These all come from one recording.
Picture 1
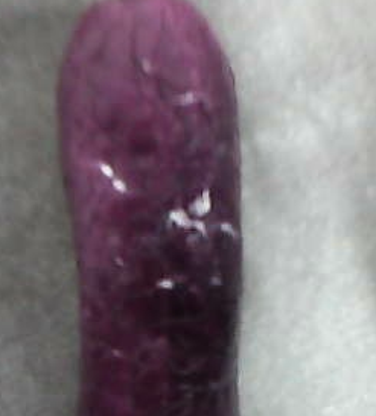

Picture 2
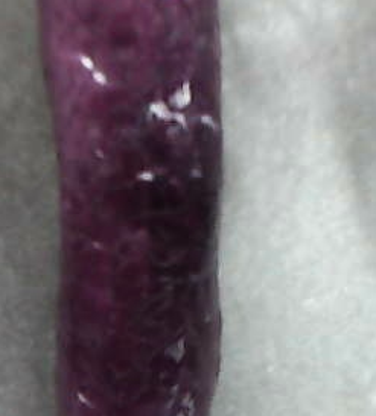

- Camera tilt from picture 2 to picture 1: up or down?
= up
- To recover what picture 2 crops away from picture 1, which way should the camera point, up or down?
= up
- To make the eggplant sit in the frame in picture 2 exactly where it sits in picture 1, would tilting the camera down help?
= no
